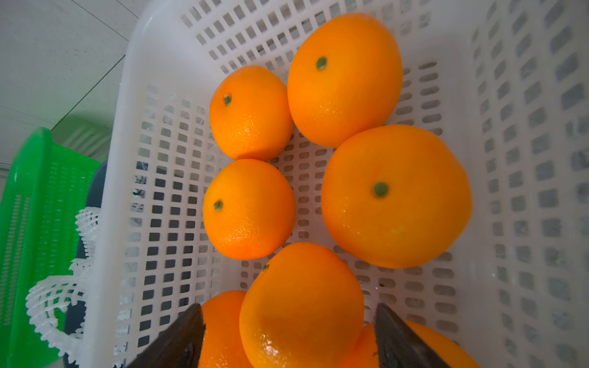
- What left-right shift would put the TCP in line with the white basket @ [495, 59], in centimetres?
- Maybe 10.3 centimetres right.
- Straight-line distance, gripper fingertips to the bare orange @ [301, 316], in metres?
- Approximately 0.008 metres.
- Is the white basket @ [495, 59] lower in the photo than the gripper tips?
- No.
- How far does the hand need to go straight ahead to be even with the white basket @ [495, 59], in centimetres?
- Roughly 5.8 centimetres ahead of the tips.
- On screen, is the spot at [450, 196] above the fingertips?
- Yes.
